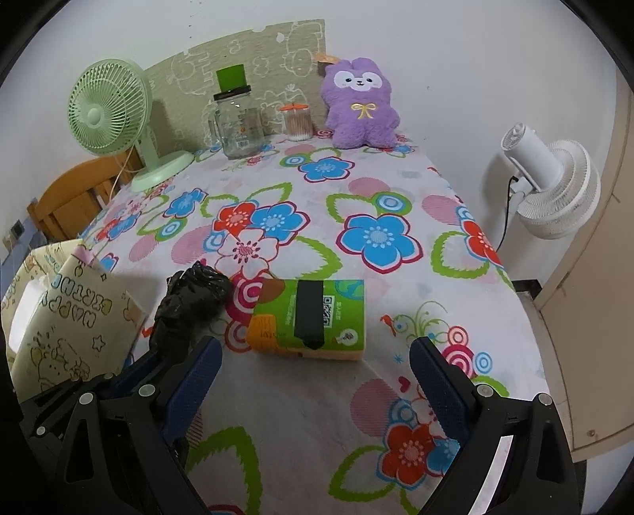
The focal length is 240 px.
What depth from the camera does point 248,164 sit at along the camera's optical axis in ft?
1.295

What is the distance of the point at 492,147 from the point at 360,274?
634mm

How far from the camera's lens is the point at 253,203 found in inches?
11.68

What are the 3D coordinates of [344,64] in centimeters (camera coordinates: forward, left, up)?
(36.2, -6.1, 42.2)

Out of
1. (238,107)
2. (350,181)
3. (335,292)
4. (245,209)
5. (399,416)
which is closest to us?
(399,416)

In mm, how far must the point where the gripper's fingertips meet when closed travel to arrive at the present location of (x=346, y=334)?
19

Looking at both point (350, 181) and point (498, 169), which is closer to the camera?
point (350, 181)

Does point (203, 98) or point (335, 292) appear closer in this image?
point (335, 292)

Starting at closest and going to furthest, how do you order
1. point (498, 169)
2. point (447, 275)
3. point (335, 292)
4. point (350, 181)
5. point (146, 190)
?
point (335, 292) → point (447, 275) → point (350, 181) → point (146, 190) → point (498, 169)

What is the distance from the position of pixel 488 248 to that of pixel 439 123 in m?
0.445

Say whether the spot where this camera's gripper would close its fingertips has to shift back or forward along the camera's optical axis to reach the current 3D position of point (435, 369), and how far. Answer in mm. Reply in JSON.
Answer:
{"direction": "back", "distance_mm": 46}

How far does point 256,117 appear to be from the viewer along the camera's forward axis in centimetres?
39.0

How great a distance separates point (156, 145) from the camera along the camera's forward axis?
1.690 feet

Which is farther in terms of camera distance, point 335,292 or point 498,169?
point 498,169

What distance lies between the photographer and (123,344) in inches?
6.06

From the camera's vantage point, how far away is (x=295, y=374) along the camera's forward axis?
0.490 feet

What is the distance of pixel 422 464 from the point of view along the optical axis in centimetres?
9.9

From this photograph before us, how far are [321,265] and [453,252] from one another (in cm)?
12.8

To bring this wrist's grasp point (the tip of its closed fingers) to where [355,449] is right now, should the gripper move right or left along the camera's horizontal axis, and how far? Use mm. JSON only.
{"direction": "right", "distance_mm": 22}

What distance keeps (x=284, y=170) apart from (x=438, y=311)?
30.2 cm

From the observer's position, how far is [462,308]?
0.545 ft

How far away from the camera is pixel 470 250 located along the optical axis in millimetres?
207

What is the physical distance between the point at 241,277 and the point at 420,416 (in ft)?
0.588

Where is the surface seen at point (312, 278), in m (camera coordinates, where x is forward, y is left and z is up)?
(0.202, 0.002, -0.006)

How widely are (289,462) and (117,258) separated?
13.11 inches

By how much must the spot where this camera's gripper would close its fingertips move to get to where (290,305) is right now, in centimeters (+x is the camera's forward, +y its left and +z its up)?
(2.6, 1.7, 1.5)

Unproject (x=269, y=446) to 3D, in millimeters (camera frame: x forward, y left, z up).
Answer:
(117, 27, -105)
